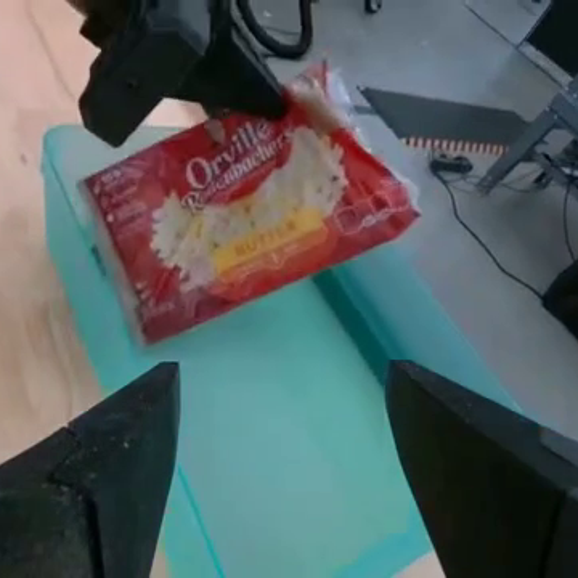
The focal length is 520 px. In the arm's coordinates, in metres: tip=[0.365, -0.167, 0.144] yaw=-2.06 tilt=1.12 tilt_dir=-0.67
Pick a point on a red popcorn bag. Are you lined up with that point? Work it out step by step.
Red popcorn bag: at (252, 199)
Spot straight below the gripper: (132, 565)
Gap right in the picture ≈ 0.027 m
Gap up in the picture ≈ 0.164 m
Picture right, in the arm's axes = (cos(yaw), sin(yaw)) = (cos(-2.06), sin(-2.06)) = (-0.470, -0.883)
Picture up, in the arm's axes = (-sin(yaw), cos(yaw)) = (0.883, -0.470)
Move = gap right × picture right + gap up × picture up = 0.027 × (-0.470, -0.883) + 0.164 × (0.883, -0.470) = (0.132, -0.101) m
New position = tip + move = (0.365, -0.167) + (0.132, -0.101) = (0.497, -0.268) m
Distance to move = √(0.132² + (-0.101)²) = 0.166 m
Lined up (within 0.02 m)? 0.166 ≥ 0.02, so no
